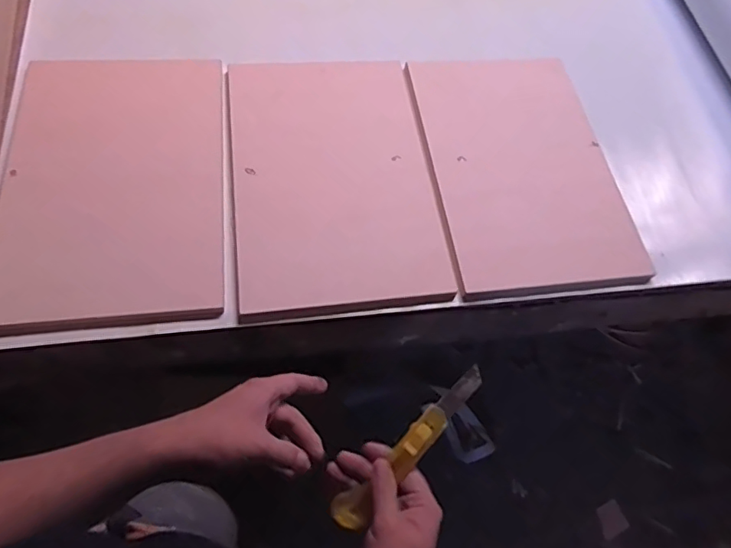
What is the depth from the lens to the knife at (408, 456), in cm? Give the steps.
Edges: (475, 365), (344, 529)
Real size across the view: about 20.4 cm
Size in pixels = sqrt((475 - 344)^2 + (529 - 365)^2) = 210 px
Focal length: about 540 px
Depth = focal length * real size / size in pixels = 540 * 20.4 / 210 = 52.5 cm
